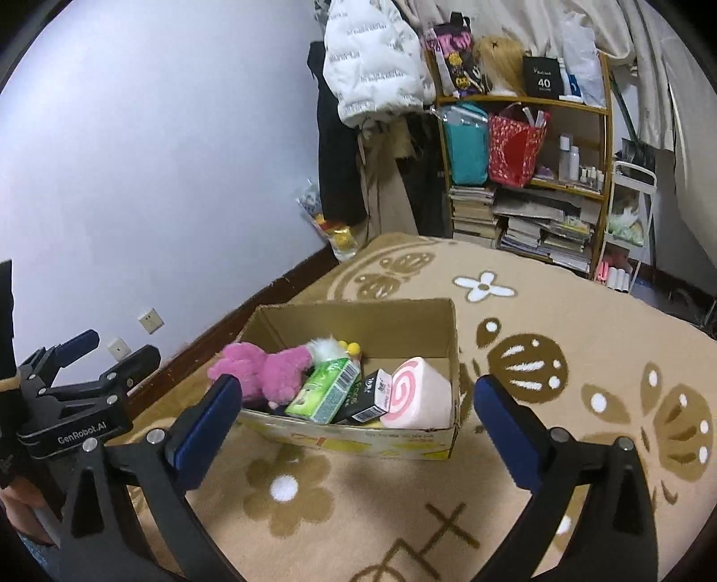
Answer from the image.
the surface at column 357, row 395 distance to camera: 25.1 centimetres.
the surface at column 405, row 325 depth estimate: 31.5 centimetres.
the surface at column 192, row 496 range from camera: 24.3 centimetres.
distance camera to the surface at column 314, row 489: 25.2 centimetres.
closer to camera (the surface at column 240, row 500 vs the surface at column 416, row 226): The surface at column 240, row 500.
